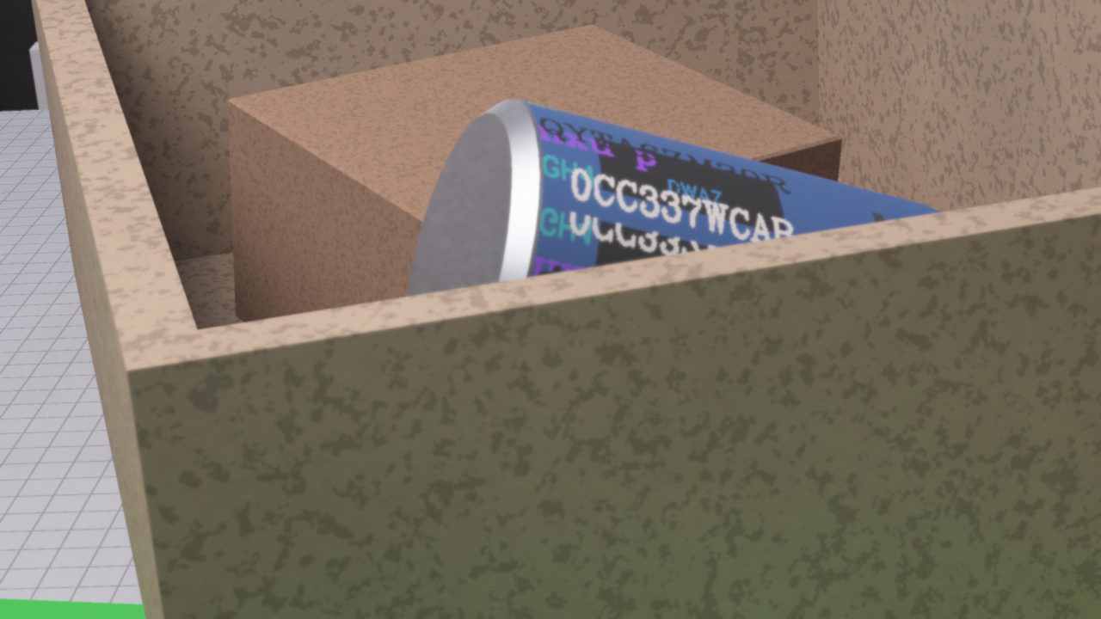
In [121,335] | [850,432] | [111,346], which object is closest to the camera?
[121,335]

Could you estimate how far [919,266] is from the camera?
1.326ft

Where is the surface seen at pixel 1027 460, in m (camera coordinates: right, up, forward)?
(0.096, -0.030, 0.426)

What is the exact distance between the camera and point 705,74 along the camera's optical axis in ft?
2.620

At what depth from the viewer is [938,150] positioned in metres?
0.716

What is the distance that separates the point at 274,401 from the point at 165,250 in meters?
0.062

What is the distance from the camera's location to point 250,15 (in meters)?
0.744

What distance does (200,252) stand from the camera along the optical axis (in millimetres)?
769

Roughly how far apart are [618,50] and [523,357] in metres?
0.256

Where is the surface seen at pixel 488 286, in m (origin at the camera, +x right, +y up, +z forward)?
(-0.012, 0.004, 0.395)

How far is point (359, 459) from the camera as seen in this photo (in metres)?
0.386

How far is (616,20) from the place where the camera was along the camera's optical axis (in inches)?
30.77

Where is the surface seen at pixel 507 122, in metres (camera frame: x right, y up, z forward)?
(-0.009, 0.039, 0.440)

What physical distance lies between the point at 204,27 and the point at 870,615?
397 millimetres

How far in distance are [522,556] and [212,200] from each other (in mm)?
389

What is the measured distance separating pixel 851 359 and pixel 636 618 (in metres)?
0.066

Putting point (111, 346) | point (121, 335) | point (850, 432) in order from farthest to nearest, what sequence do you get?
point (111, 346)
point (850, 432)
point (121, 335)

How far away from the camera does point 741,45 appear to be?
2.620 feet

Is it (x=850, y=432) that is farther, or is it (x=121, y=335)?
(x=850, y=432)

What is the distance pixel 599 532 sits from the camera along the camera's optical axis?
0.405m

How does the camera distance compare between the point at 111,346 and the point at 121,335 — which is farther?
the point at 111,346

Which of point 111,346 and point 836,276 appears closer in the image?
point 836,276

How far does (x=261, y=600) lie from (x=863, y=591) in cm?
12.1
